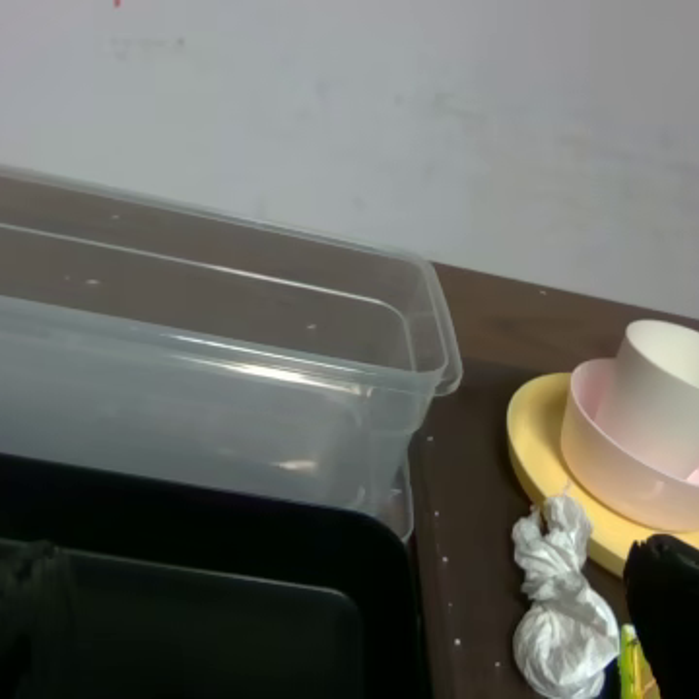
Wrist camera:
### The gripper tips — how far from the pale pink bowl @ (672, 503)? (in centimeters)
around 30.1 cm

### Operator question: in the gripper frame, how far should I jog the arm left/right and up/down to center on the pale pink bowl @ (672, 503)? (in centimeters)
right 17.4 cm and down 14.9 cm

